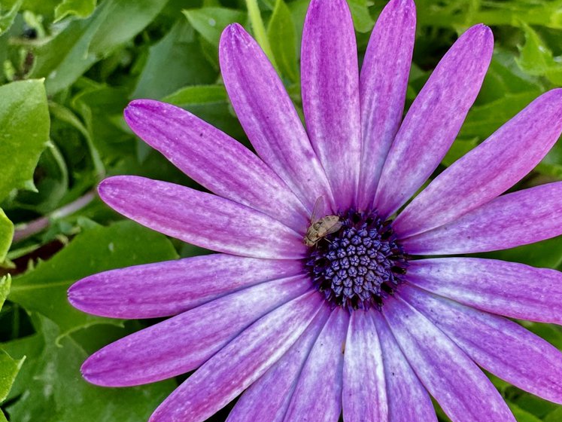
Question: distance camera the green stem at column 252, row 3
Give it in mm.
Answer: 171 millimeters

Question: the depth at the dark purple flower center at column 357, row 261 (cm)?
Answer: 16.2 centimeters

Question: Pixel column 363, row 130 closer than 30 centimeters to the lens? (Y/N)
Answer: Y

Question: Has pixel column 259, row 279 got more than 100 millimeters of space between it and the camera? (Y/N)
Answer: Y

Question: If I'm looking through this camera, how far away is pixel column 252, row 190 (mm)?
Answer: 147 millimeters

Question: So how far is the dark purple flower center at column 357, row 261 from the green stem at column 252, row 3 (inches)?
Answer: 1.5 inches

